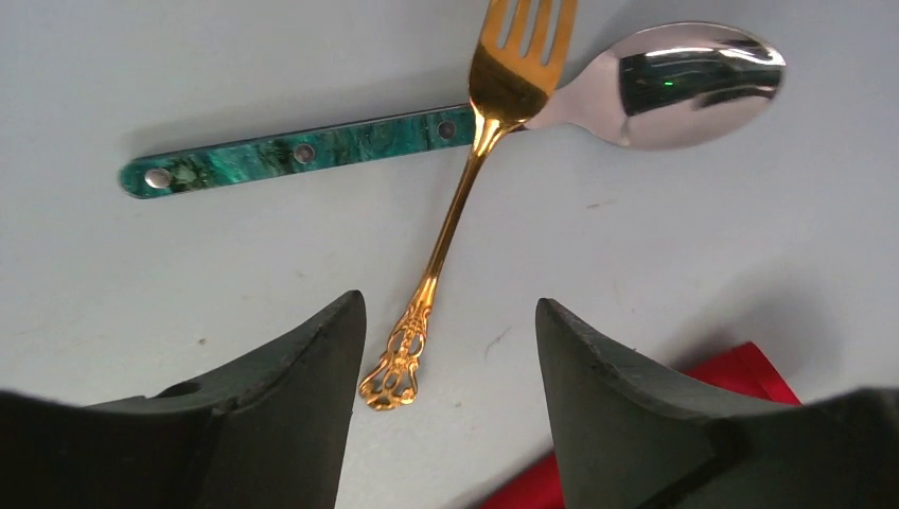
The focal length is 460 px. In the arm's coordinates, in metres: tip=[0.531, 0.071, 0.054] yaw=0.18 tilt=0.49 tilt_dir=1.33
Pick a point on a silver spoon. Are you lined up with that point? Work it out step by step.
Silver spoon: at (685, 80)
Spot straight below the gripper: (431, 270)
Offset right in the picture ≈ 0.079 m
Offset up in the picture ≈ 0.069 m
Picture right, in the arm's axes = (cos(yaw), sin(yaw)) = (cos(0.18), sin(0.18)) = (0.984, 0.179)
Picture up, in the arm's axes = (-sin(yaw), cos(yaw)) = (-0.179, 0.984)
Move = offset right × picture right + offset up × picture up = 0.079 × (0.984, 0.179) + 0.069 × (-0.179, 0.984) = (0.065, 0.082) m
Target = tip + move = (0.531, 0.071) + (0.065, 0.082) = (0.596, 0.153) m
Distance to move = √(0.065² + 0.082²) = 0.105 m
Lined up (within 0.02 m)? 0.105 ≥ 0.02, so no
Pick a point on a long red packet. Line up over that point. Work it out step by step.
Long red packet: at (741, 371)
Spot straight below the gripper: (431, 270)
Offset right in the picture ≈ 0.140 m
Offset up in the picture ≈ -0.058 m
Picture right, in the arm's axes = (cos(yaw), sin(yaw)) = (cos(0.18), sin(0.18)) = (0.984, 0.179)
Picture up, in the arm's axes = (-sin(yaw), cos(yaw)) = (-0.179, 0.984)
Move = offset right × picture right + offset up × picture up = 0.140 × (0.984, 0.179) + (-0.058) × (-0.179, 0.984) = (0.148, -0.032) m
Target = tip + move = (0.531, 0.071) + (0.148, -0.032) = (0.679, 0.039) m
Distance to move = √(0.148² + (-0.032)²) = 0.151 m
Lined up before moving (within 0.02 m)? 0.151 ≥ 0.02, so no
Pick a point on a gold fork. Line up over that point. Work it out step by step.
Gold fork: at (513, 80)
Spot straight below the gripper: (431, 270)
Offset right in the picture ≈ 0.023 m
Offset up in the picture ≈ 0.069 m
Picture right, in the arm's axes = (cos(yaw), sin(yaw)) = (cos(0.18), sin(0.18)) = (0.984, 0.179)
Picture up, in the arm's axes = (-sin(yaw), cos(yaw)) = (-0.179, 0.984)
Move = offset right × picture right + offset up × picture up = 0.023 × (0.984, 0.179) + 0.069 × (-0.179, 0.984) = (0.010, 0.072) m
Target = tip + move = (0.531, 0.071) + (0.010, 0.072) = (0.541, 0.143) m
Distance to move = √(0.010² + 0.072²) = 0.073 m
Lined up before moving (within 0.02 m)? 0.073 ≥ 0.02, so no
